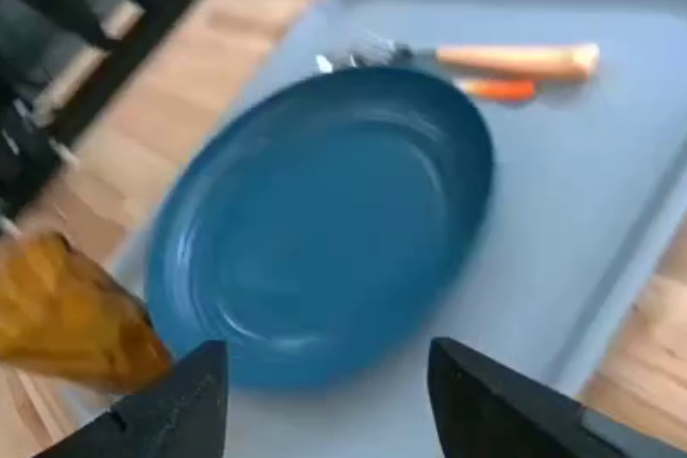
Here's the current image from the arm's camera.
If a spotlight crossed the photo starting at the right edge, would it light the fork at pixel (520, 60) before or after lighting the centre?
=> Before.
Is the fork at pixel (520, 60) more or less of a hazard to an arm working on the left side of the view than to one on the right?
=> Less.
